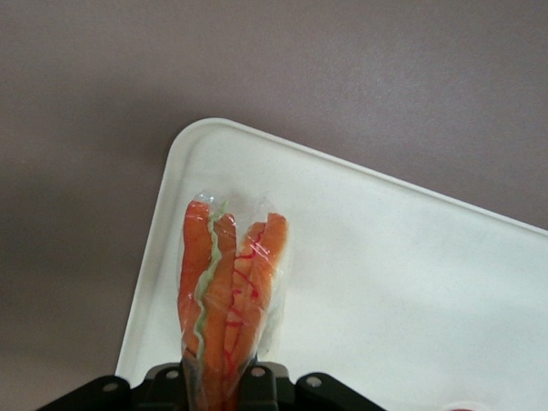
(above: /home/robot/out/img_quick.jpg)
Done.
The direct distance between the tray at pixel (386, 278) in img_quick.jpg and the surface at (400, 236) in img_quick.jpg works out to 35 millimetres.
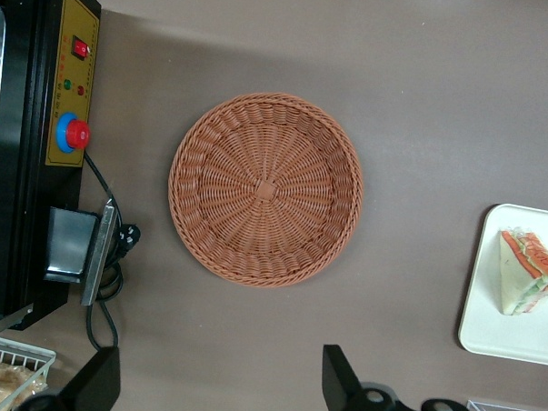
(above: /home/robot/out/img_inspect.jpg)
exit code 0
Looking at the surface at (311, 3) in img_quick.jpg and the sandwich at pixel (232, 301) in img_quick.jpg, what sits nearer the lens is the sandwich at pixel (232, 301) in img_quick.jpg.
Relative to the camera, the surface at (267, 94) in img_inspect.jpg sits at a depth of 521 millimetres.
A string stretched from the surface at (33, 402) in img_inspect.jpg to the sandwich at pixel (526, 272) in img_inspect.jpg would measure 619 millimetres.
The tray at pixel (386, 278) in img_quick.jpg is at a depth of 270 millimetres.
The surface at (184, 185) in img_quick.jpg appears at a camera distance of 254 millimetres.
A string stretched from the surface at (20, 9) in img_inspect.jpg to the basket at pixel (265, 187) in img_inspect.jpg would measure 384 millimetres.
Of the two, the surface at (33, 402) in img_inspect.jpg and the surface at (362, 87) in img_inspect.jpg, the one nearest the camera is the surface at (33, 402) in img_inspect.jpg.
